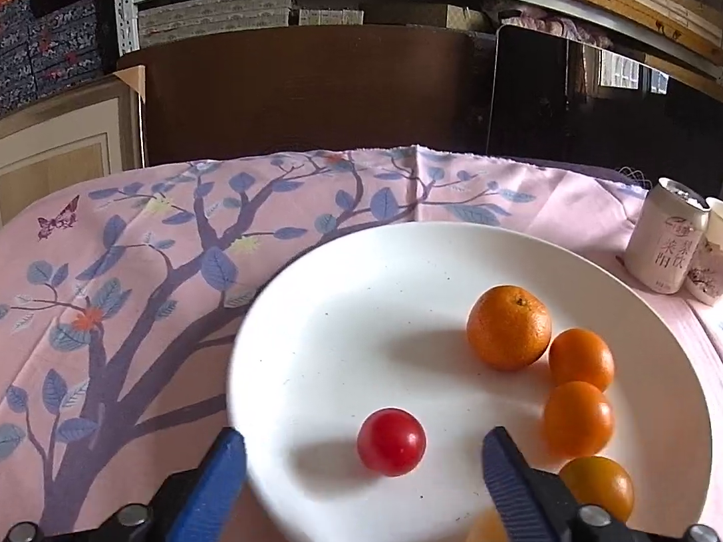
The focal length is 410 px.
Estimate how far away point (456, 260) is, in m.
0.273
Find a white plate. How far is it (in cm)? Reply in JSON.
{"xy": [358, 327], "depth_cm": 23.6}
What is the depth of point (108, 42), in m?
0.721
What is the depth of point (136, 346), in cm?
22.4
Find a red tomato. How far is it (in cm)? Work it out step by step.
Position in the image: (392, 441)
Endpoints: (360, 429), (422, 454)
Span in the image = sqrt((422 - 360)**2 + (454 - 429)**2) = 67 px
Real span ~ 2.7 cm
Distance = focal length * real span / span in the image = 410 * 2.7 / 67 = 16.5 cm
